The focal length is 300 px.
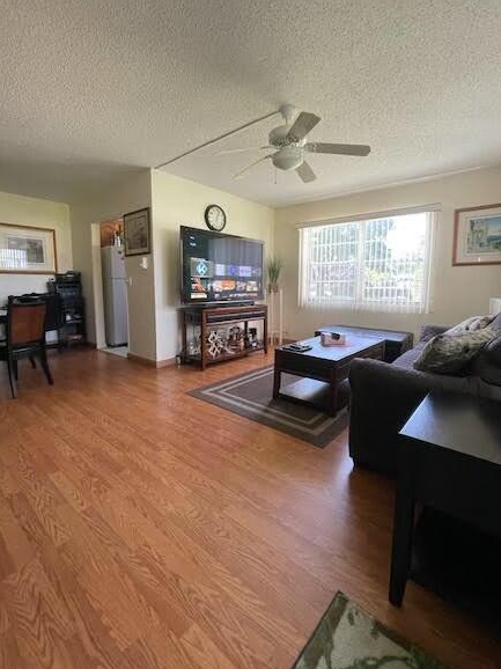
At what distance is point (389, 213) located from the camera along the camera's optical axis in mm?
3880

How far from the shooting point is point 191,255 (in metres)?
3.56

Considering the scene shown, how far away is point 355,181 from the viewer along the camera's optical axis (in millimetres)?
3706

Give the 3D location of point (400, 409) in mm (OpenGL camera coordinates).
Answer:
(749, -366, -1472)

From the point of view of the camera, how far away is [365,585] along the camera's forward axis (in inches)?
43.0

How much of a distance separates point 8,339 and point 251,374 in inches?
92.3

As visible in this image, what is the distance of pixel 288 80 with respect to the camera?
1813 mm

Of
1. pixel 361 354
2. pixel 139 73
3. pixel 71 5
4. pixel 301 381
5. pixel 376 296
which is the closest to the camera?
pixel 71 5

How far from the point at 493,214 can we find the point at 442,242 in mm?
544

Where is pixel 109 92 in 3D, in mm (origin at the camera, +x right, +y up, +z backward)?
(-947, 1637, -1962)

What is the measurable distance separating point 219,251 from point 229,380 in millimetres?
1705

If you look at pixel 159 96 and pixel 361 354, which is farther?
pixel 361 354

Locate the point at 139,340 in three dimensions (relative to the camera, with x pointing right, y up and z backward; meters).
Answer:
(-1.44, -0.07, -3.93)

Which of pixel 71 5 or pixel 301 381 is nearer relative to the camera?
pixel 71 5

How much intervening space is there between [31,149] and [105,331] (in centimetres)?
266

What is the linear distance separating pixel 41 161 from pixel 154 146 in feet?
4.46

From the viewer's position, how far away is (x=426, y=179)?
3.59m

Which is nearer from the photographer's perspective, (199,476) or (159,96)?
(199,476)

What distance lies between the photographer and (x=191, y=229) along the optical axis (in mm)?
3514

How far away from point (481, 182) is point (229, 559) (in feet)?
14.2

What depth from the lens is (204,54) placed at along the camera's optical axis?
1.62 m

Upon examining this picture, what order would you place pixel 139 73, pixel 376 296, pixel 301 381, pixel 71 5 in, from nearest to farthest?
pixel 71 5 < pixel 139 73 < pixel 301 381 < pixel 376 296

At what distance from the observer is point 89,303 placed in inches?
190
